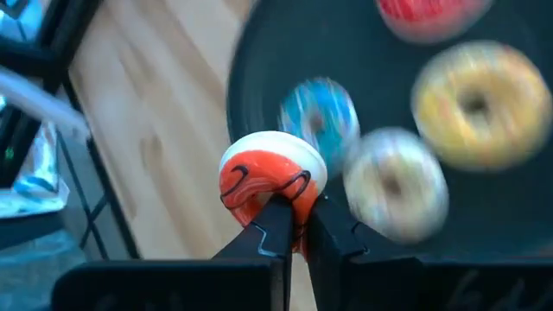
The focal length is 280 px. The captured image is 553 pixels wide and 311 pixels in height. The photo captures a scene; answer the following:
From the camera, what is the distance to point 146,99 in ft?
0.94

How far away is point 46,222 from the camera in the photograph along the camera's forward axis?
6.935 feet

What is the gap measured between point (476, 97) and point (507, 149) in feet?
0.08

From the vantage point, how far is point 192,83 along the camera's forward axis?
25.1 centimetres

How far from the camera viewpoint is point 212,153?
0.777ft

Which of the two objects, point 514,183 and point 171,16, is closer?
point 514,183

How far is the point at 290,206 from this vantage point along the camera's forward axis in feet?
0.29

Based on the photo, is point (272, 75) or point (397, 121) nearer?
point (397, 121)

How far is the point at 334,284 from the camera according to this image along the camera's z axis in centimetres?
6.8

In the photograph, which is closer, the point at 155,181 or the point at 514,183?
the point at 514,183

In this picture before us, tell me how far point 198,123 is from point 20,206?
2.62 meters

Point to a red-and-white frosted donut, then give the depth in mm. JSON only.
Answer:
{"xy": [272, 173], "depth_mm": 91}

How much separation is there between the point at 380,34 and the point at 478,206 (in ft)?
0.34

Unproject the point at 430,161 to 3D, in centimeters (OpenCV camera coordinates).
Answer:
(7.5, 0.3, 13.4)

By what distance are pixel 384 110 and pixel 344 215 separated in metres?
0.10

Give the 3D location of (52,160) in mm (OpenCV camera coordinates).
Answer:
(-1926, 45, 2419)

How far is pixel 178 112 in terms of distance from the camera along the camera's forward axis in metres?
0.26

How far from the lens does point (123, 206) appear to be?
1.003 feet
